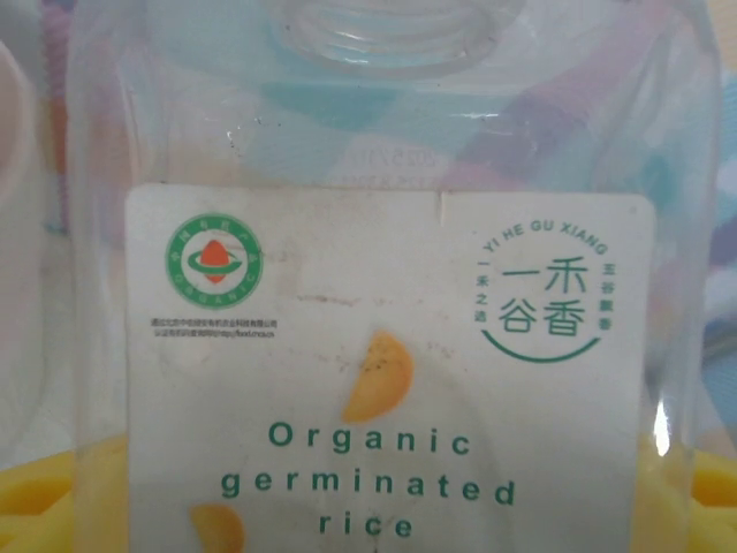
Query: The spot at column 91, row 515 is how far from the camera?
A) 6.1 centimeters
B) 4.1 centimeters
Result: A
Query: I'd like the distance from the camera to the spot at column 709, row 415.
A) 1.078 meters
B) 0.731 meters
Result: B
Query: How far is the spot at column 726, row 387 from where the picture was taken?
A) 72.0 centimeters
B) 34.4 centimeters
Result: A
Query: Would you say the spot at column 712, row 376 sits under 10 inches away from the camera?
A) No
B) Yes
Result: A
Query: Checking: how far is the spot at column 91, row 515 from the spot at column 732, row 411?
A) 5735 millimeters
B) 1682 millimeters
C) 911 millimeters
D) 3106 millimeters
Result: C
